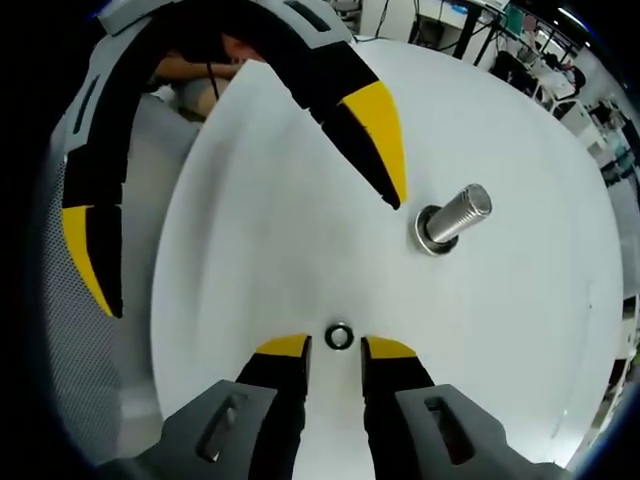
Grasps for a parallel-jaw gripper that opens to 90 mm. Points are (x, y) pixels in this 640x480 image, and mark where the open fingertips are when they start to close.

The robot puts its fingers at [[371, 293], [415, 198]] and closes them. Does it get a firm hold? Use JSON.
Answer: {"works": false, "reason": "misses"}

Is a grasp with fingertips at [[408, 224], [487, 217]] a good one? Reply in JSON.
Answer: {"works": true}

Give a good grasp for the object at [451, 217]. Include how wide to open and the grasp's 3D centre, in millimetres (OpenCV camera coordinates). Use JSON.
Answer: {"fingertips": [[431, 194], [468, 250]], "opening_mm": 42, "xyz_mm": [74, -14, 112]}

